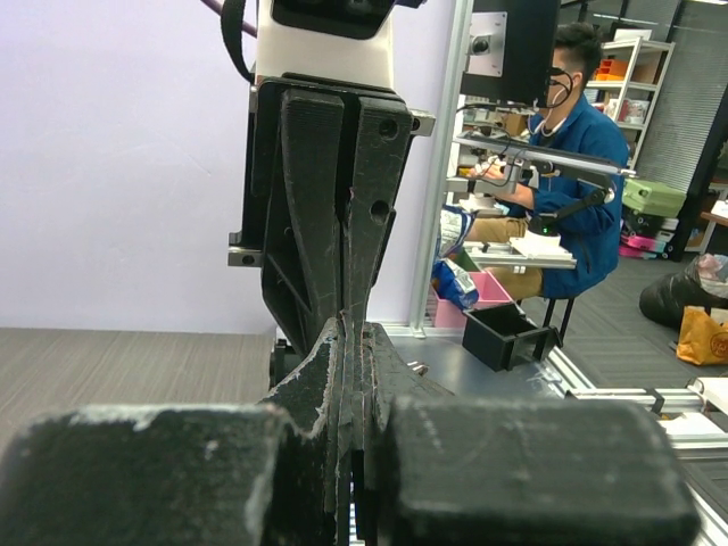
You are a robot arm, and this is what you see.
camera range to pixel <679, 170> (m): 4.27
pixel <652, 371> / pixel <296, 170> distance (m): 2.83
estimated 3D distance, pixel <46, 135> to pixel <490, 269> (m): 1.17
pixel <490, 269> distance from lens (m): 1.41
